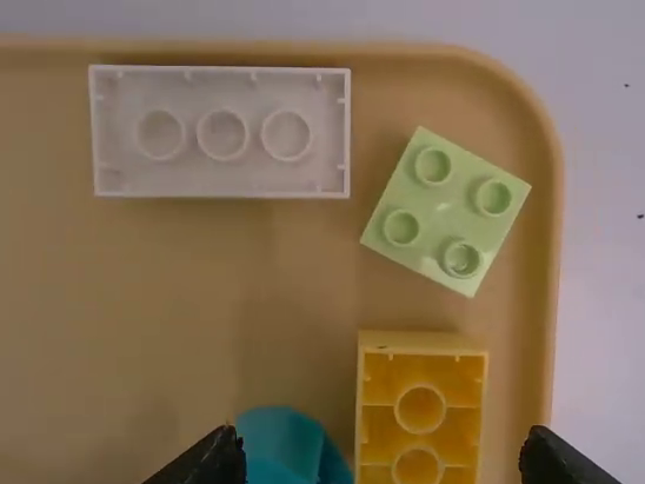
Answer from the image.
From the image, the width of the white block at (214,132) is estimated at 1.3 in.
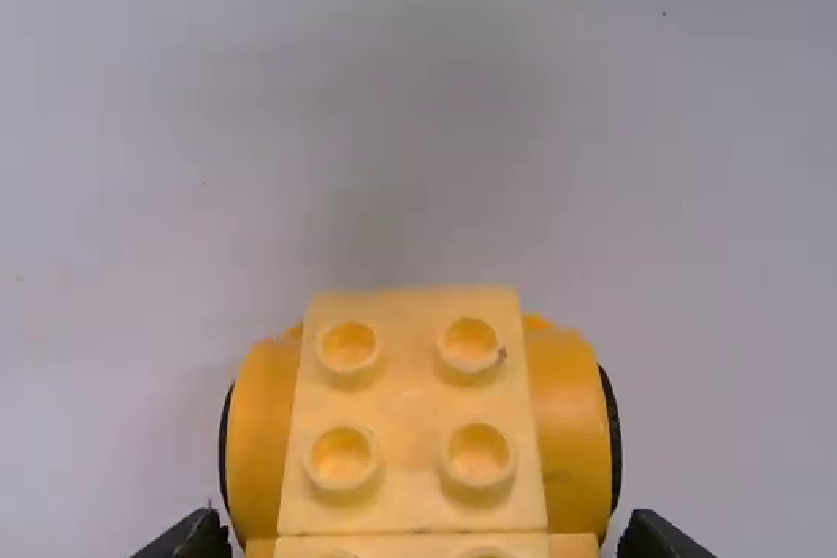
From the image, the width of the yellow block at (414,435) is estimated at 1.2 in.
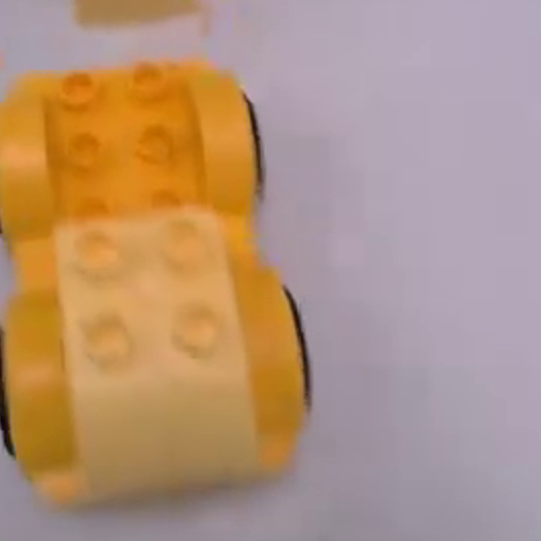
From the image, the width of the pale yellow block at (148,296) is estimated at 1.2 in.
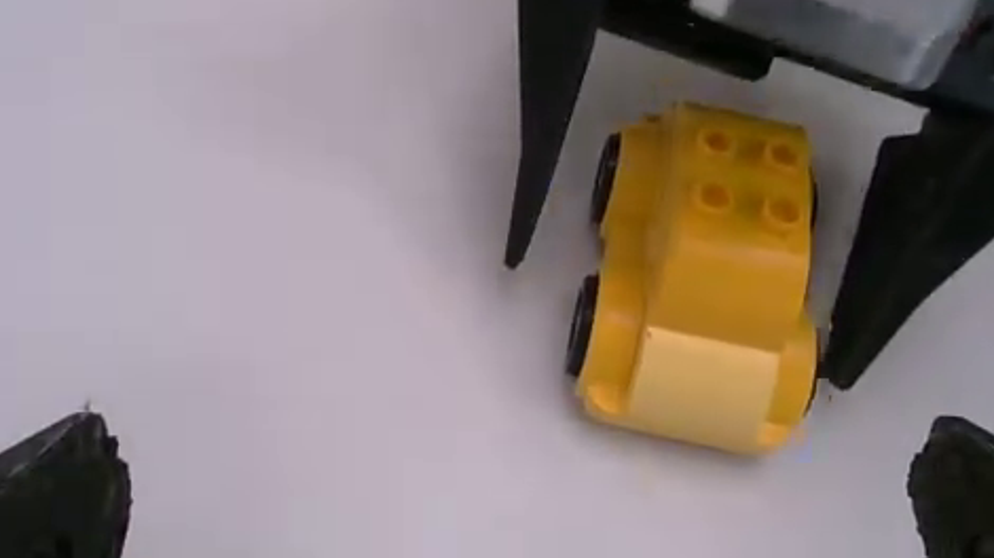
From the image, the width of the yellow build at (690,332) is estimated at 2.0 in.
